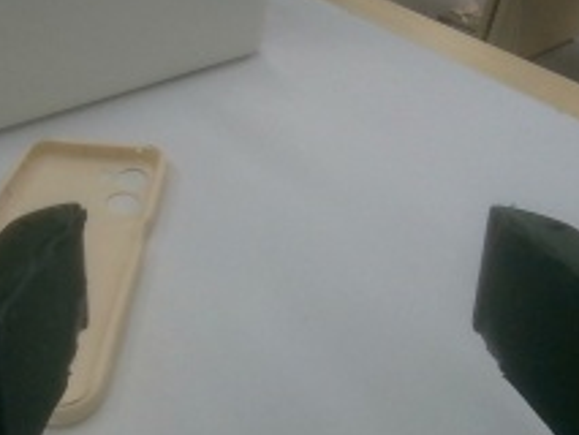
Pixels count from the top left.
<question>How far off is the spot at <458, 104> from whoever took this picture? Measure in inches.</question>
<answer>~16.3 inches</answer>
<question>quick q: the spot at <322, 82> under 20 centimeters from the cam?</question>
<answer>no</answer>
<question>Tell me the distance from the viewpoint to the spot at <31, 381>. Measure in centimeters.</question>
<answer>~7.1 centimeters</answer>
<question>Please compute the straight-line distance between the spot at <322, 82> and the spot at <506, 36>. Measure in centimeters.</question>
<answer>~166.4 centimeters</answer>
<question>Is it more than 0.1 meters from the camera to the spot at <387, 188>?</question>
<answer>yes</answer>
